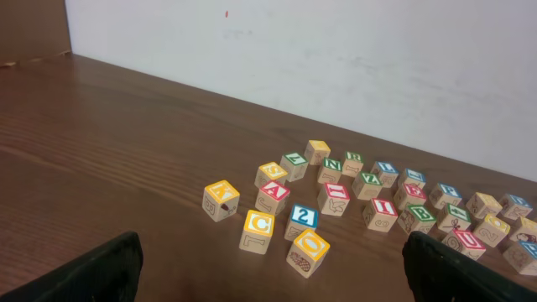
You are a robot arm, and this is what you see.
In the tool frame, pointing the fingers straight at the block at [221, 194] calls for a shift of 5.5 centimetres to the left and 10.4 centimetres down.
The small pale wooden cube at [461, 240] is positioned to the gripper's right.
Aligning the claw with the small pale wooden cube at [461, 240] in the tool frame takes 23.8 centimetres to the right and 17.4 centimetres down.
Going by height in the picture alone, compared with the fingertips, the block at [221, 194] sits higher.
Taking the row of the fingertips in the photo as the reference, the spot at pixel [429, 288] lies below it.
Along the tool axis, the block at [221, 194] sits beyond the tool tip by 18.1 centimetres.
